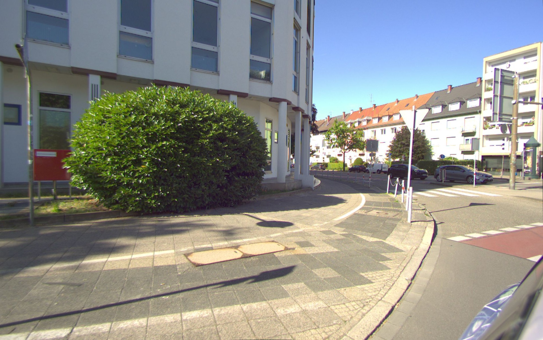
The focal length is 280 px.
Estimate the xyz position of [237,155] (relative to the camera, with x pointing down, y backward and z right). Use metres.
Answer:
(-0.29, -7.88, -0.86)

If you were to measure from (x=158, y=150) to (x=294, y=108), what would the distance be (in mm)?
8960

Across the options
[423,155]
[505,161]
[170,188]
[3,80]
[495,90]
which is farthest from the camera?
[423,155]

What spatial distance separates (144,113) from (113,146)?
1.04 m

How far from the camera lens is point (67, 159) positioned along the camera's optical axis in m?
6.95

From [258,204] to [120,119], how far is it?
14.4ft

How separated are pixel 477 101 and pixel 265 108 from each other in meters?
48.8

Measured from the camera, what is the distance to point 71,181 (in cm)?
684

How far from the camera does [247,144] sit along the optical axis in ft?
27.1

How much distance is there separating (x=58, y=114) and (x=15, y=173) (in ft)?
7.32

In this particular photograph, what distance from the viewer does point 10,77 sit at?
8.96 m

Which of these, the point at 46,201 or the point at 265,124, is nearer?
the point at 46,201

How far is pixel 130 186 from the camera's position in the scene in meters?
6.47

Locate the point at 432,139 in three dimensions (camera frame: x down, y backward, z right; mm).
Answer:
(-4935, -53630, 31467)

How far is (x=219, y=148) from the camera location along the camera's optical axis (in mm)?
7368

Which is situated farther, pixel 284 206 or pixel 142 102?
pixel 284 206

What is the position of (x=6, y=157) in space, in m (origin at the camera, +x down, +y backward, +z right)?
(-0.29, -8.97, -8.36)

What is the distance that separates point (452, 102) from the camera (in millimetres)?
50673

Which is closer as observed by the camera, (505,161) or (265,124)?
(265,124)

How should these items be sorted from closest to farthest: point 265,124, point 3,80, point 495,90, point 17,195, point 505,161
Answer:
point 17,195 < point 3,80 < point 265,124 < point 495,90 < point 505,161

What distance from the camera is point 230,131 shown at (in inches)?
298

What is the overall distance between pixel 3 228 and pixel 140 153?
2661mm

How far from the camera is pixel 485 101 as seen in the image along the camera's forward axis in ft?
145
